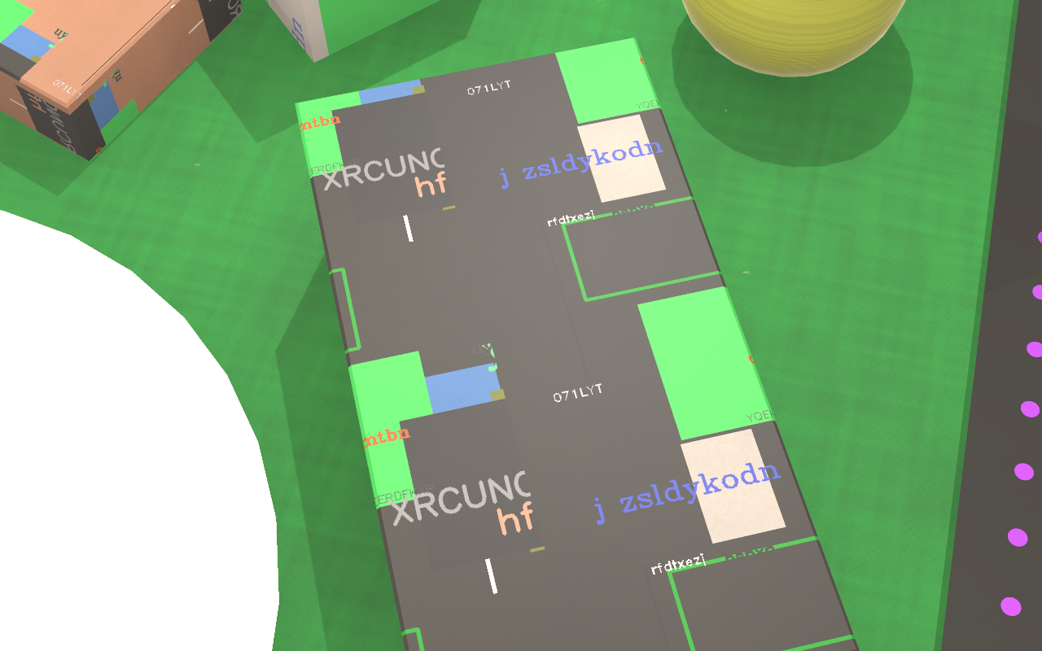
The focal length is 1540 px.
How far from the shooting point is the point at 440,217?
0.361 meters

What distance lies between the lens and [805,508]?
12.60 inches

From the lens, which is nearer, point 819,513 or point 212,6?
point 819,513

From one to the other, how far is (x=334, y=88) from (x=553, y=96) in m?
0.108

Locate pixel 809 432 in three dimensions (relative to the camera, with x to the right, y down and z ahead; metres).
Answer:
(0.075, 0.028, 0.400)

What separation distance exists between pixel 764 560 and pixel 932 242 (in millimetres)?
151

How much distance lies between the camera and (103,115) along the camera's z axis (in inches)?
17.60

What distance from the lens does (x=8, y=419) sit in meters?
0.401

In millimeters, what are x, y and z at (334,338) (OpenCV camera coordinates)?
(-51, 4, 419)

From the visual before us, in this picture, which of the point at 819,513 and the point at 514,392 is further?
the point at 819,513

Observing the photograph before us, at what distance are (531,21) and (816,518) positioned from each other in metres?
0.184

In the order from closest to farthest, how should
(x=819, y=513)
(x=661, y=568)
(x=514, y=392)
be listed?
1. (x=661, y=568)
2. (x=514, y=392)
3. (x=819, y=513)

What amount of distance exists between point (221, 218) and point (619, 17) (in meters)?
0.139

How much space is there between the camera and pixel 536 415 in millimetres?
333

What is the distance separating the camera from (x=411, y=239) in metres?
0.358

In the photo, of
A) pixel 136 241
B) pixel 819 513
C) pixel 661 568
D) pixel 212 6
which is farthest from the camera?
pixel 212 6

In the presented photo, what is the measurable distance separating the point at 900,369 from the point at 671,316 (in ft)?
0.307

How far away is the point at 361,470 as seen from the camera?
0.397 metres

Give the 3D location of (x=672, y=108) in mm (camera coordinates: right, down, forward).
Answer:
(45, -65, 458)

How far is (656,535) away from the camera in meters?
0.317

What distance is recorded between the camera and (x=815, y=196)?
44.0 cm

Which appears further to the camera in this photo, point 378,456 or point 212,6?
point 212,6

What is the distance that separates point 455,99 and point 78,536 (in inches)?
5.65
